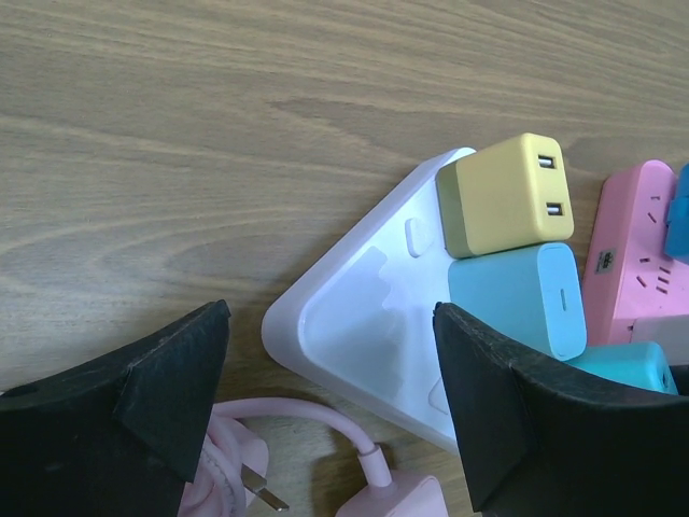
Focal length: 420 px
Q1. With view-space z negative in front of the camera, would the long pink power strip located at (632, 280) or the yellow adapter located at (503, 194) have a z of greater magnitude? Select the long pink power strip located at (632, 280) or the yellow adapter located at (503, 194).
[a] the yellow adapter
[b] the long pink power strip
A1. [b] the long pink power strip

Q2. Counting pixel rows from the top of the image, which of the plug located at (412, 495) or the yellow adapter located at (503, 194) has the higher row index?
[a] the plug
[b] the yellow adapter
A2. [a] the plug

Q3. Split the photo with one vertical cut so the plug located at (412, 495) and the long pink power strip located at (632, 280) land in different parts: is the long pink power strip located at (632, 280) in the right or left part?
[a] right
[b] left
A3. [a] right

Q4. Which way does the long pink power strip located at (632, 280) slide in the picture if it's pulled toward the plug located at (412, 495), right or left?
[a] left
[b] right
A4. [a] left

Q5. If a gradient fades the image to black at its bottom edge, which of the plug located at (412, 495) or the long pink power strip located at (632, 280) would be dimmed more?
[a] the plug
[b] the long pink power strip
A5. [a] the plug

